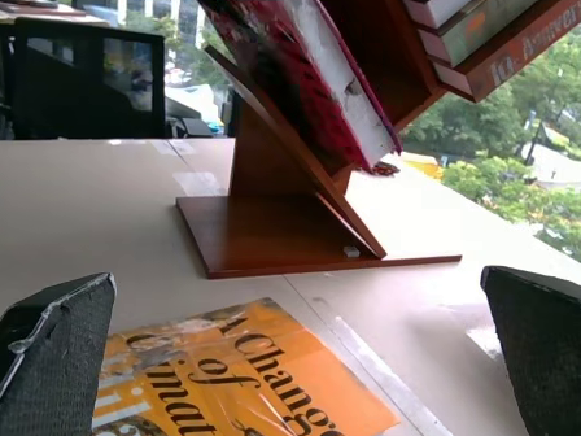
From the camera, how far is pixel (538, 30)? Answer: 399 millimetres.
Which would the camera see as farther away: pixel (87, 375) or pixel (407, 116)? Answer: Pixel (407, 116).
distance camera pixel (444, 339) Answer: 426 millimetres.
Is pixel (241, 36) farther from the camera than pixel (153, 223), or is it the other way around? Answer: Pixel (153, 223).
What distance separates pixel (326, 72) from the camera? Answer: 357 millimetres.
